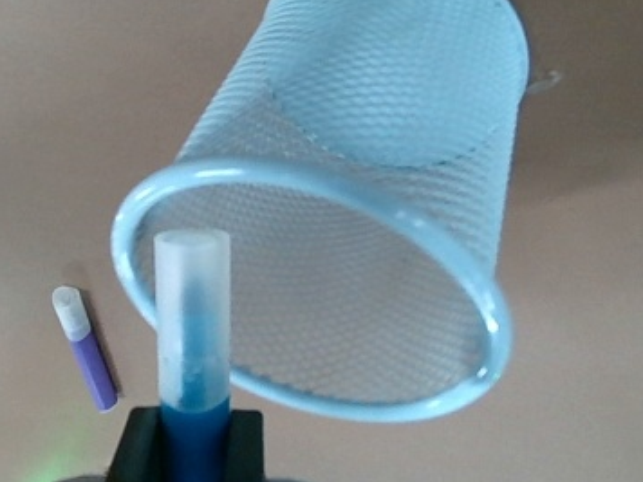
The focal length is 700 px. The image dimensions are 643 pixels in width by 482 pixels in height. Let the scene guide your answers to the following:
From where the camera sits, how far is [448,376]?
0.173 m

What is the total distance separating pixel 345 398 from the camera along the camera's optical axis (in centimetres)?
19.0

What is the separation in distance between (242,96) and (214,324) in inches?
2.02

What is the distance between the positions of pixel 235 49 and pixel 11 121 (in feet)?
0.401

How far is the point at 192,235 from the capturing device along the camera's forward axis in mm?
136

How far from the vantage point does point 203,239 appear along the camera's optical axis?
13.3cm

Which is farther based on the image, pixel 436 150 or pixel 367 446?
pixel 367 446

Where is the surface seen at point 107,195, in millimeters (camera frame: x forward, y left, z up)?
(312, 98, 21)

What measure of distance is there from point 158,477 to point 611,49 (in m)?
0.161

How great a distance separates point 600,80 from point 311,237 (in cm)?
9.4

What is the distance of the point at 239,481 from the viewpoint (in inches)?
5.08

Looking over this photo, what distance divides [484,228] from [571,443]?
253 millimetres

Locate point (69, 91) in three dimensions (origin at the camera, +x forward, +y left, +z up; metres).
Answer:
(0.267, 0.100, 0.060)

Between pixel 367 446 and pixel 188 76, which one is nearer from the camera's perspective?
pixel 188 76

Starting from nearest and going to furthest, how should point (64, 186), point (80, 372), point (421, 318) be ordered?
point (421, 318)
point (64, 186)
point (80, 372)

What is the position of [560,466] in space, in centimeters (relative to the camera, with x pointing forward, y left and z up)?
(37.8, -12.1, -11.5)

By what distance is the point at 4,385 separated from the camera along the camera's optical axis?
1.755 ft

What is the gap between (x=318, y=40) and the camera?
0.161m

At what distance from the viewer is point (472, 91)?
15.9cm

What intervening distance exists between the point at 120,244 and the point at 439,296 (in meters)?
0.088

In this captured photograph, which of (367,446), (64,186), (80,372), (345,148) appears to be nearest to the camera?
(345,148)

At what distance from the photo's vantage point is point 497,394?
344 mm

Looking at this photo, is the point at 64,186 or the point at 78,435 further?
the point at 78,435
